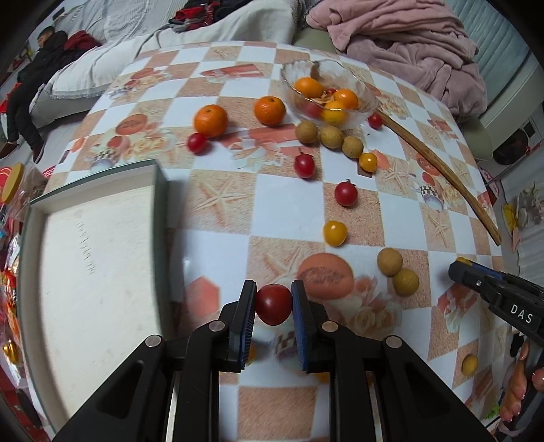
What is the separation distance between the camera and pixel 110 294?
0.452 ft

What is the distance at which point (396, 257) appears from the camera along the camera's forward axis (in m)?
0.164

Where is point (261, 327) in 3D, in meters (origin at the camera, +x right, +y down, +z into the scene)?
(-0.010, 0.075, 0.152)

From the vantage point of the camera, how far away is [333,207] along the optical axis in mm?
195

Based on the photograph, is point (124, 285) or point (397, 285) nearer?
point (124, 285)

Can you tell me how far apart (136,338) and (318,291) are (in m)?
0.160

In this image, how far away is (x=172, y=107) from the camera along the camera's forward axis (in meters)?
0.221

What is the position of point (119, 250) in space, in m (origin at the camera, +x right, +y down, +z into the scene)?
(-0.141, 0.016, 0.153)

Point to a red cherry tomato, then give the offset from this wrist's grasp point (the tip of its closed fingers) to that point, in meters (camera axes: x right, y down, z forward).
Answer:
[274, 305], offset (0.000, 0.003, -0.027)

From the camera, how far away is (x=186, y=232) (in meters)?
0.171

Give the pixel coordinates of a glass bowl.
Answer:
(328, 90)

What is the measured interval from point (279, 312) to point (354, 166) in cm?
18.5

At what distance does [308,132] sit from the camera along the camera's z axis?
202 mm

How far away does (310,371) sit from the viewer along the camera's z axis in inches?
2.56

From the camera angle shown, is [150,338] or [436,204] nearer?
[150,338]

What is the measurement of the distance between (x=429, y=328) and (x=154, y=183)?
30.1cm

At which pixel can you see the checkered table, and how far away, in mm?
(218, 245), 170 mm

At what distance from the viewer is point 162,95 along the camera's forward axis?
9.03 inches

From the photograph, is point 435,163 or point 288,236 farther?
point 435,163

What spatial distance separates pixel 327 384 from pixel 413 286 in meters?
0.114
